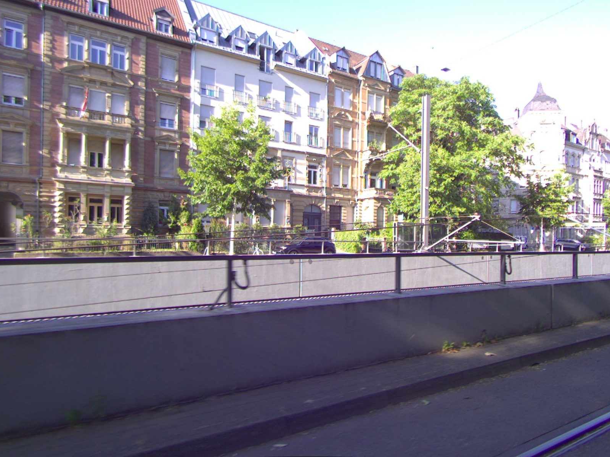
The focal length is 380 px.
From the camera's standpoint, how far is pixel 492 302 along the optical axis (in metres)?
4.97

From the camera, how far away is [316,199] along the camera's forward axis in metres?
34.9

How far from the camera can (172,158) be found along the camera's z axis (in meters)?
28.6

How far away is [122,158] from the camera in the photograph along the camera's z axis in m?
26.7

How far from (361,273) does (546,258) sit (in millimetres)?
12723

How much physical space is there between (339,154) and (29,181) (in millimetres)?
24335

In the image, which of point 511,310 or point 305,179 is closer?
point 511,310

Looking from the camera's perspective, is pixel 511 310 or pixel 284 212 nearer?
pixel 511 310

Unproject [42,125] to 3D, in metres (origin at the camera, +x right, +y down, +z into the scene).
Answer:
(-16.85, -6.37, 24.40)

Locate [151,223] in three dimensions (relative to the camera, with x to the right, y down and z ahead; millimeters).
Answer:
(-10710, -349, 26325)

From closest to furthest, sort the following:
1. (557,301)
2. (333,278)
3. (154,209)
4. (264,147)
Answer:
1. (557,301)
2. (333,278)
3. (264,147)
4. (154,209)

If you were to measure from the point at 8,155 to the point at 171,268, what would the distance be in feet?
68.1

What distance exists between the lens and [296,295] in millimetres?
12588

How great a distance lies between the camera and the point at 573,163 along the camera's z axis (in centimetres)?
5920

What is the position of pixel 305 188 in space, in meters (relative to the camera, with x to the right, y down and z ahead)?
(0.07, -3.52, 34.30)

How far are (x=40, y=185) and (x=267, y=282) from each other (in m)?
20.6

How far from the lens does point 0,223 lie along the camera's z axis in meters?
28.5

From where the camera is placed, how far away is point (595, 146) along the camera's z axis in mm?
62328

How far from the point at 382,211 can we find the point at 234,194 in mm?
18808

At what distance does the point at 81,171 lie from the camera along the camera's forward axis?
78.7 ft

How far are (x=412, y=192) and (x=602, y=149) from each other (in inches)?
2266

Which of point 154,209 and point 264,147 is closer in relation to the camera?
point 264,147

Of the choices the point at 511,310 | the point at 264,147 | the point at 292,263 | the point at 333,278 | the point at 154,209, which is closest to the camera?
the point at 511,310
